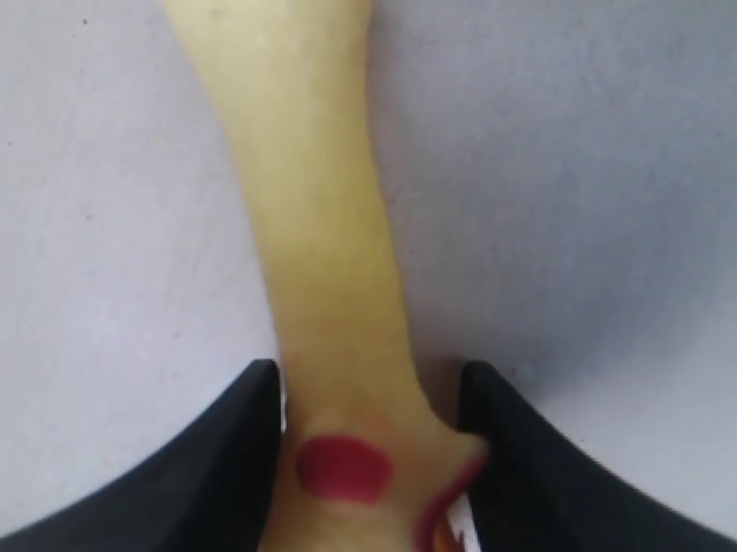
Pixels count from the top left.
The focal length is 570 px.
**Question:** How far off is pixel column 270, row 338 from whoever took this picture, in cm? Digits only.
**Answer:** 13.0

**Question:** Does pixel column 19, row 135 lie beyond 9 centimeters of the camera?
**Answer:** Yes.

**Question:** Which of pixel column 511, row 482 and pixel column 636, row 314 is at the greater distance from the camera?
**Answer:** pixel column 636, row 314

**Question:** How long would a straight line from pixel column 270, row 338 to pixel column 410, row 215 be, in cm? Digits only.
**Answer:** 4.3

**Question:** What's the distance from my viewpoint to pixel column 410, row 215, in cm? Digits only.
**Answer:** 12.3

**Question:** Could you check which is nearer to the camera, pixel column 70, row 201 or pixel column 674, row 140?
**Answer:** pixel column 674, row 140

